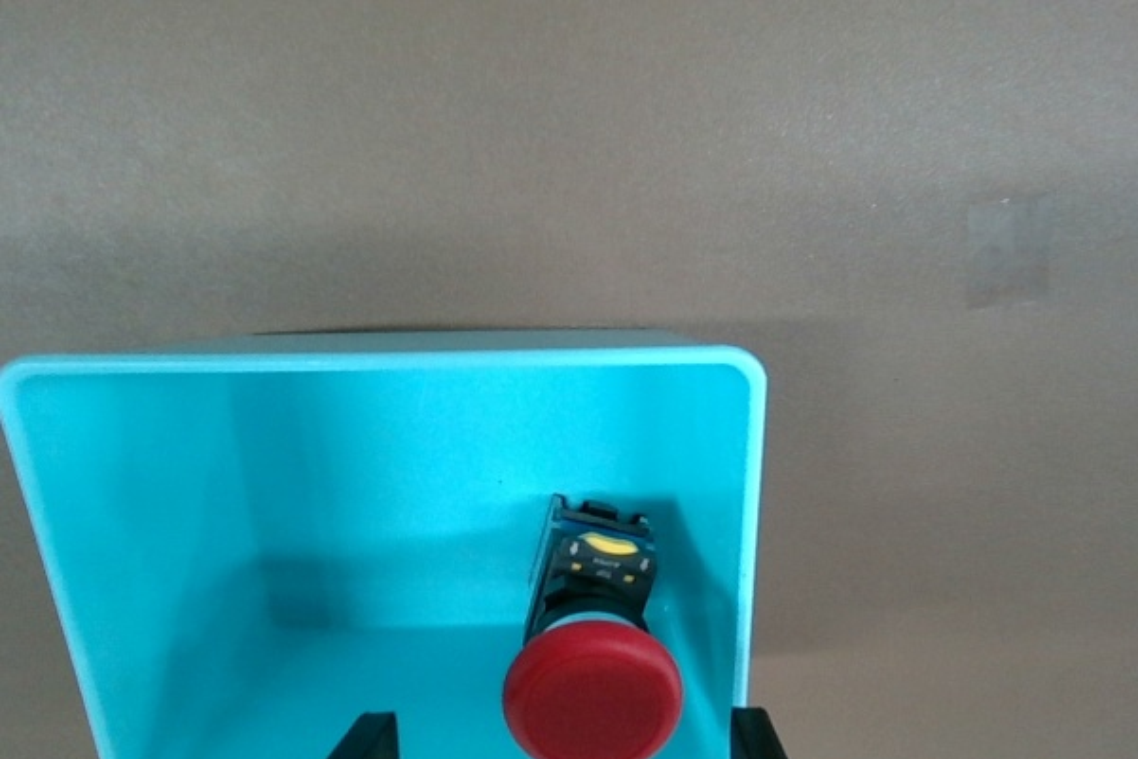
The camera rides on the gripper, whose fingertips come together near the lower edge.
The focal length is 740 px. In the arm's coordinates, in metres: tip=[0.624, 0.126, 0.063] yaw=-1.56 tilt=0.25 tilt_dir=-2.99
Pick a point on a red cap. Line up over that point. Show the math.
Red cap: at (591, 686)
Where the gripper would land: (565, 739)
Offset right in the image: about 0.006 m
Offset up in the image: about 0.021 m
Image right, in the arm's axes = (cos(yaw), sin(yaw)) = (cos(-1.56), sin(-1.56)) = (0.011, -1.000)
Image up, in the arm's axes = (-sin(yaw), cos(yaw)) = (1.000, 0.011)
Move = offset right * image right + offset up * image up = 0.006 * (0.011, -1.000) + 0.021 * (1.000, 0.011) = (0.021, -0.006) m
New position = tip + move = (0.624, 0.126) + (0.021, -0.006) = (0.645, 0.120) m
Distance to move = sqrt(0.021^2 + (-0.006)^2) = 0.022 m
Already lined up (within 0.02 m)? 0.022 >= 0.02, so no
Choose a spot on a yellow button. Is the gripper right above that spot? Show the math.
Yellow button: at (608, 544)
Where the gripper would land: (565, 739)
Offset right in the image: about 0.011 m
Offset up in the image: about 0.034 m
Image right, in the arm's axes = (cos(yaw), sin(yaw)) = (cos(-1.56), sin(-1.56)) = (0.011, -1.000)
Image up, in the arm's axes = (-sin(yaw), cos(yaw)) = (1.000, 0.011)
Move = offset right * image right + offset up * image up = 0.011 * (0.011, -1.000) + 0.034 * (1.000, 0.011) = (0.034, -0.011) m
New position = tip + move = (0.624, 0.126) + (0.034, -0.011) = (0.658, 0.115) m
Distance to move = sqrt(0.034^2 + (-0.011)^2) = 0.036 m
Lined up (within 0.02 m)? 0.036 >= 0.02, so no
